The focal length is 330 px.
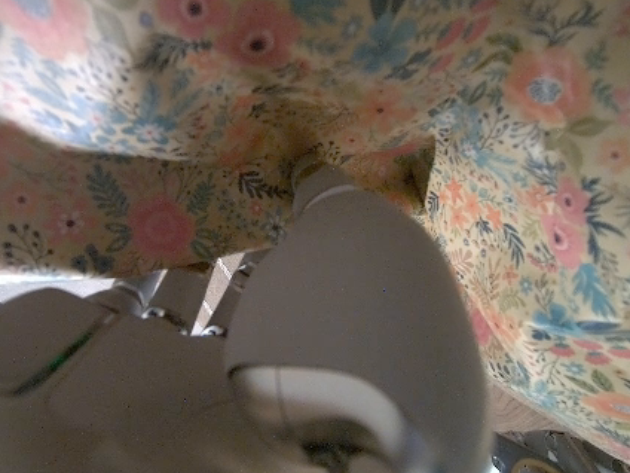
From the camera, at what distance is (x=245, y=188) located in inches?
4.81

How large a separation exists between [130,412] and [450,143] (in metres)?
0.130

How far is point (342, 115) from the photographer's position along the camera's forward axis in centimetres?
11.5

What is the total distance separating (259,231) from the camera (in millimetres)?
125

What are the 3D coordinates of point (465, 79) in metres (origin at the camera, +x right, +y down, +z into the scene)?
(0.045, -0.044, 0.113)

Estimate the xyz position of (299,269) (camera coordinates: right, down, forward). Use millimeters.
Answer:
(-3, 6, 65)

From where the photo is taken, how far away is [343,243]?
0.067 meters

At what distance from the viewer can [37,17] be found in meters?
0.064

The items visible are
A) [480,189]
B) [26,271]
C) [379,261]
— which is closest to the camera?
[379,261]

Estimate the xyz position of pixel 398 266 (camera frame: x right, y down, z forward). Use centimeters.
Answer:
(1.5, 0.5, 6.3)

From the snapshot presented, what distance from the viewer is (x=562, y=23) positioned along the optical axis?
97 millimetres

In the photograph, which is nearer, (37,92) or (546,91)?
(37,92)

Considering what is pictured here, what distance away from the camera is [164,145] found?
0.099m

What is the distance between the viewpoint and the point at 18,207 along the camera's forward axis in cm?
8.8

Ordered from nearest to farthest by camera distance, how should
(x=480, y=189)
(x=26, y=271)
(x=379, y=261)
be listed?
(x=379, y=261) → (x=26, y=271) → (x=480, y=189)

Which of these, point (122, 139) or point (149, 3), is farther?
point (122, 139)

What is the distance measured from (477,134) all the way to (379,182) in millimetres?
39

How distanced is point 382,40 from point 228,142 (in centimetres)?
5.2

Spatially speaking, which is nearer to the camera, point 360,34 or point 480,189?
point 360,34

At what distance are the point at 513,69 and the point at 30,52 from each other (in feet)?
0.418

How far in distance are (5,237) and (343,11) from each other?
0.360ft

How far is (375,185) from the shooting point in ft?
0.491
